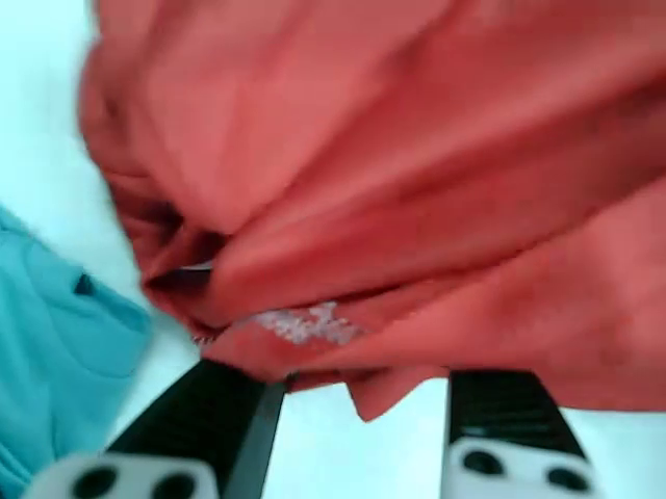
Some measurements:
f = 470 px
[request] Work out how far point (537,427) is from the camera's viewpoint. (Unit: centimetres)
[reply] 8.4 cm
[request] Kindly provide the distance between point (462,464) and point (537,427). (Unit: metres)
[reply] 0.019 m
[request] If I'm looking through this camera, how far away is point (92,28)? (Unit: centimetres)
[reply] 14.5 cm
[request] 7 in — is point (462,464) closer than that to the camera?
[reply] yes
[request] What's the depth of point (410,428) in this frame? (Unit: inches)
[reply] 5.9 in
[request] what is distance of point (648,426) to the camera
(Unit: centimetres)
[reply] 13.9 cm
